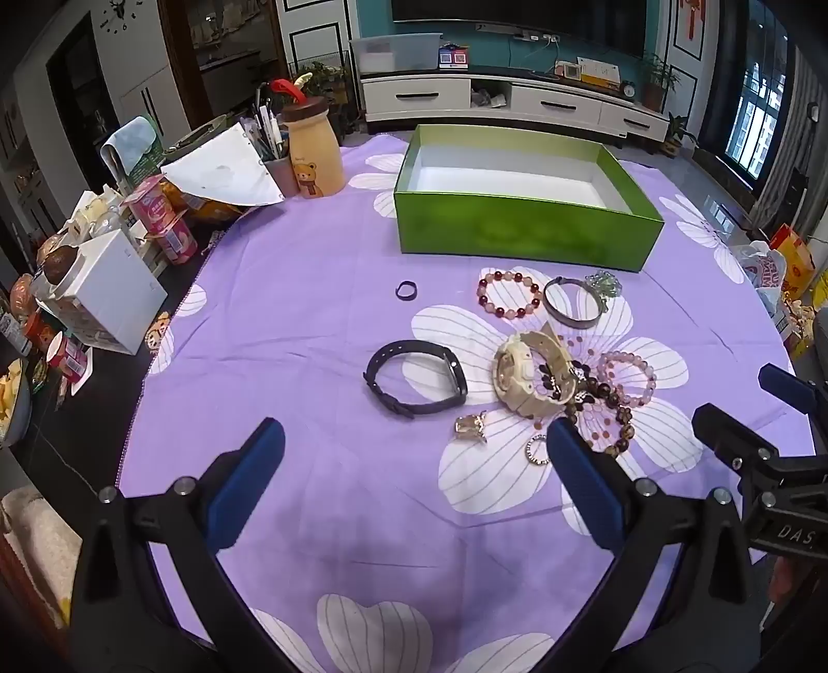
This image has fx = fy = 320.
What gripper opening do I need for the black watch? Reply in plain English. From the image, the width of the black watch is estimated at 2.7 inches.
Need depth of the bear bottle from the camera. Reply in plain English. From where the picture was taken, the bear bottle is about 14.0 inches away.
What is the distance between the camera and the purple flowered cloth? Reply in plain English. The estimated depth of the purple flowered cloth from the camera is 6.7 inches.
